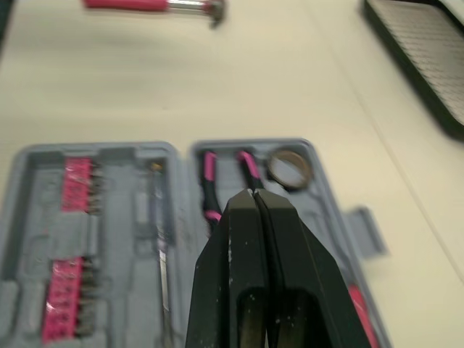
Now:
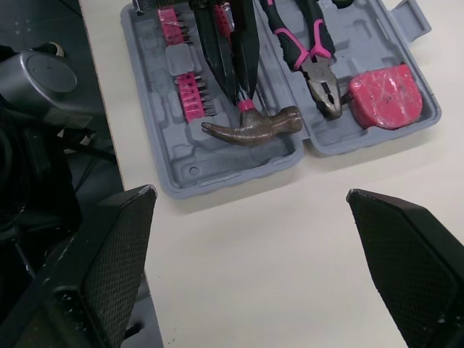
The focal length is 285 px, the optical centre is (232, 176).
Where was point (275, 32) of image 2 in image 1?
[206, 214]
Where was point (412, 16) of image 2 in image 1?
[367, 229]
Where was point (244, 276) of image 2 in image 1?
out of view
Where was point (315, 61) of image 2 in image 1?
hidden
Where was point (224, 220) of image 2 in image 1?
out of view
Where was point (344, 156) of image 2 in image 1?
out of view
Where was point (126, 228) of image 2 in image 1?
on the gripper
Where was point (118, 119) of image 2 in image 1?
out of view
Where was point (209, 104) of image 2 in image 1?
[88, 312]
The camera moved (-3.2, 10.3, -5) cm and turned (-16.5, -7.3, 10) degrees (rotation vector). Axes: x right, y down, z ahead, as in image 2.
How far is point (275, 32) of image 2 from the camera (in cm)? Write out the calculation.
Same point in image 1: (206, 214)
Lens distortion: small
With the camera's turn undone = (206, 214) rotated by (16.5, 7.3, -10) degrees = (242, 132)
Shift in y = 132 - 32 = 100 px
Pixels from centre = 132 - 176 = -44 px
Depth = (focal length × move down - pixels from centre × move ahead) / shift = (285 × 10.3 - (-44) × (-5)) / 100 = (2935.5 - 220) / 100 = 2715.5 / 100 = 27.2 cm
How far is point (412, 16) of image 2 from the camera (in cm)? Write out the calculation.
Same point in image 1: (367, 229)
Lens distortion: small
With the camera's turn undone = (367, 229) rotated by (16.5, 7.3, -10) degrees = (415, 118)
Shift in y = 118 - 16 = 102 px
Pixels from centre = 118 - 176 = -58 px
Depth = (focal length × move down - pixels from centre × move ahead) / shift = (285 × 10.3 - (-58) × (-5)) / 102 = (2935.5 - 290) / 102 = 2645.5 / 102 = 25.9 cm
